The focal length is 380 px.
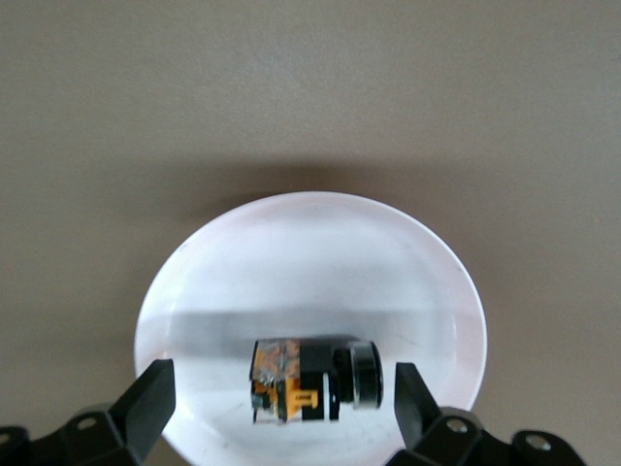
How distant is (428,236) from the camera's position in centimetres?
18.9

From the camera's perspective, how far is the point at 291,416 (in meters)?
0.187

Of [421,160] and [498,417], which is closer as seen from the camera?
[421,160]

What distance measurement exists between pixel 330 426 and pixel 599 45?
0.251 m

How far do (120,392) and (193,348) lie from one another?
55mm

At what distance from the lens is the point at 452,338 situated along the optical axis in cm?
21.2

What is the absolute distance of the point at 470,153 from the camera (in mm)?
194

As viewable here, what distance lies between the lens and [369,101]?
185mm

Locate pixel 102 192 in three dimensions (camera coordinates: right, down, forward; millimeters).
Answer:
(-107, -21, 190)

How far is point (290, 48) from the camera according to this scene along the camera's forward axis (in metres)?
0.177

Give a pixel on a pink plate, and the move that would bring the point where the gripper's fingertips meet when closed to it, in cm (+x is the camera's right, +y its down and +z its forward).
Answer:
[291, 209], offset (0.0, -7.2, 2.6)

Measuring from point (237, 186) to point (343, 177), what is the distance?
5.5cm

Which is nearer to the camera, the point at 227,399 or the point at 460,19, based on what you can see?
the point at 460,19

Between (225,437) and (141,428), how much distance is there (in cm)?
12.0

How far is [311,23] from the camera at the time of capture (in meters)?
0.175

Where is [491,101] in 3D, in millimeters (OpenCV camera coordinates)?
(90, -67, 188)

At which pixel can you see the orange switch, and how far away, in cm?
(315, 379), 18.4 cm

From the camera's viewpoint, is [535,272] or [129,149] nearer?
[129,149]

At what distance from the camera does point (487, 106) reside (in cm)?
18.8
